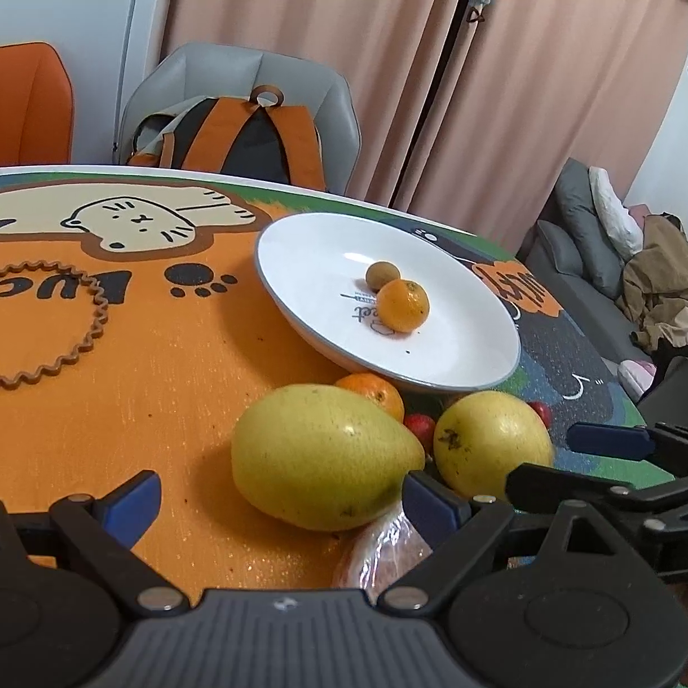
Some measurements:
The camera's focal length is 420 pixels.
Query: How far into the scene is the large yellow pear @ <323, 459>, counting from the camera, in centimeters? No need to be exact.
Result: Its depth is about 15 cm.
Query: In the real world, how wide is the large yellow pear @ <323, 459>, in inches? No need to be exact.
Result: 3 in or so.
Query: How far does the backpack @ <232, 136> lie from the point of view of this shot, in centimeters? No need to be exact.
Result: It's 65 cm away.
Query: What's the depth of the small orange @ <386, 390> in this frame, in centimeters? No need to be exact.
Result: 21 cm, roughly.
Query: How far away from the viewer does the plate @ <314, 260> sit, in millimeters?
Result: Maybe 326 mm.
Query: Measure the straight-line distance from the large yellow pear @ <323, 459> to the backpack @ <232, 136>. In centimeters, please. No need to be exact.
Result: 69 cm
